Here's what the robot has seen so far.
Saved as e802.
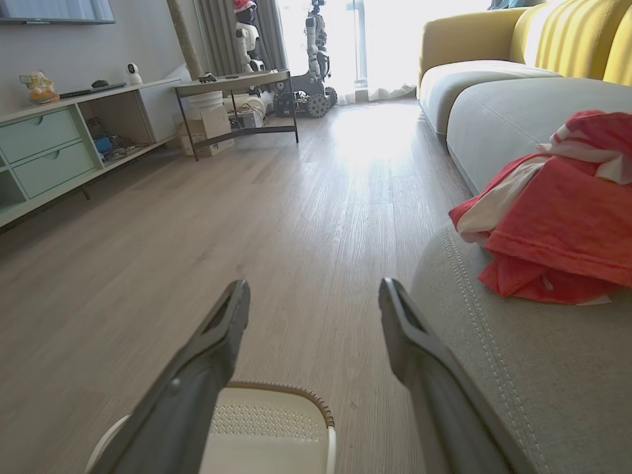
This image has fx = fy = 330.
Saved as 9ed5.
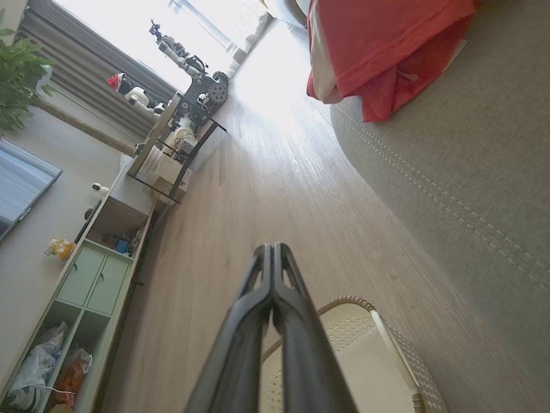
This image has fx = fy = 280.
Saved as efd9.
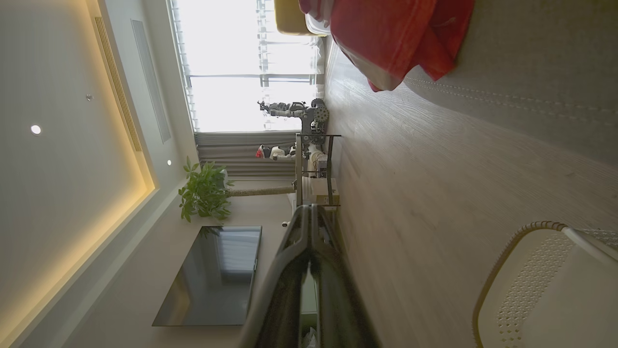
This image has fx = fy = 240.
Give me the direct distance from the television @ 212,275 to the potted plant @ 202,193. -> roughly 1554 millimeters
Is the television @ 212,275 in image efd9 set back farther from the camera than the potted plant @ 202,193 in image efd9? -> no
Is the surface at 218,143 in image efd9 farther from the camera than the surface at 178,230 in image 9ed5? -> yes
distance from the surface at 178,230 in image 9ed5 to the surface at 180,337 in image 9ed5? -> roughly 959 millimeters
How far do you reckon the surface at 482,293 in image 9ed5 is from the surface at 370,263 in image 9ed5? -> roughly 469 millimeters
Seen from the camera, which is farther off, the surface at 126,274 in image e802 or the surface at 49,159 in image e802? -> the surface at 49,159 in image e802
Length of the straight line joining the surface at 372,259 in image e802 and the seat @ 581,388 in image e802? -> roughly 782 millimeters
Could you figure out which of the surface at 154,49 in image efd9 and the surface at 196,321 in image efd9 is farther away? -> the surface at 154,49 in image efd9
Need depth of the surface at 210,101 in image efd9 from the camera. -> roughly 3963 millimeters
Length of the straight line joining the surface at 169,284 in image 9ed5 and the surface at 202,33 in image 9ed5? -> roughly 3093 millimeters
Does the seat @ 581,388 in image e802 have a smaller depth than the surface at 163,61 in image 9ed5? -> yes
